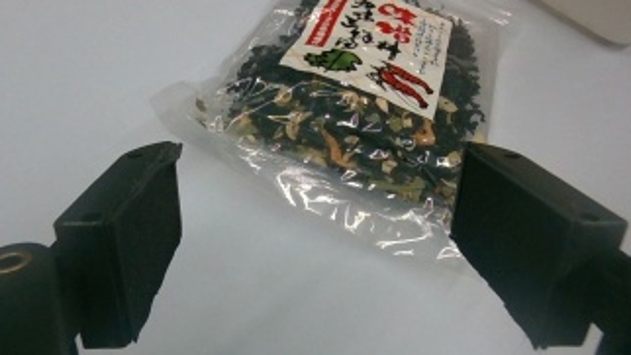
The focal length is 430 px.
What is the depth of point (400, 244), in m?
0.225
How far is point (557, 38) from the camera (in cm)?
36.4
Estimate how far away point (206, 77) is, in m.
0.286
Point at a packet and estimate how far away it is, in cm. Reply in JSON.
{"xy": [343, 106], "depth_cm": 24.9}
